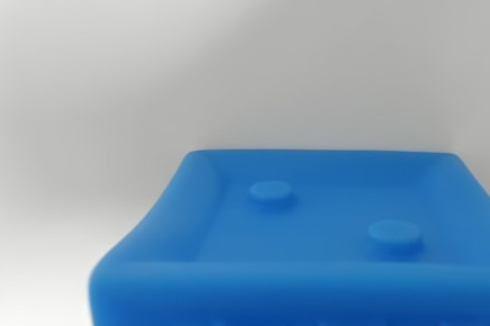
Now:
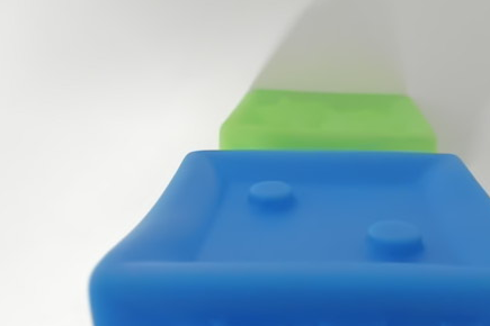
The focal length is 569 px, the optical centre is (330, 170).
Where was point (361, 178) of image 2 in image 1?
moved
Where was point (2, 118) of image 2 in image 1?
out of view
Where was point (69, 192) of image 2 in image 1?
out of view
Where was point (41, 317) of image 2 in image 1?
out of view
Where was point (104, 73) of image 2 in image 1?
out of view
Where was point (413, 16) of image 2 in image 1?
out of view
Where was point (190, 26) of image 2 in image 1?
out of view
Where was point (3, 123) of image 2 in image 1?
out of view
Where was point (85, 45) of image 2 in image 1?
out of view
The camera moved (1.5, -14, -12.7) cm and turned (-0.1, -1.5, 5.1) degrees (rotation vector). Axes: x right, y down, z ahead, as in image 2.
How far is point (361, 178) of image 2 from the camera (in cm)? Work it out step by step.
Match in image 1: it moved, so can't triangulate
Depth by eye ≈ 10.5 cm
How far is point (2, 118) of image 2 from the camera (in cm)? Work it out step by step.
Match in image 1: out of view, so can't triangulate
Depth by eye ≈ 18.9 cm
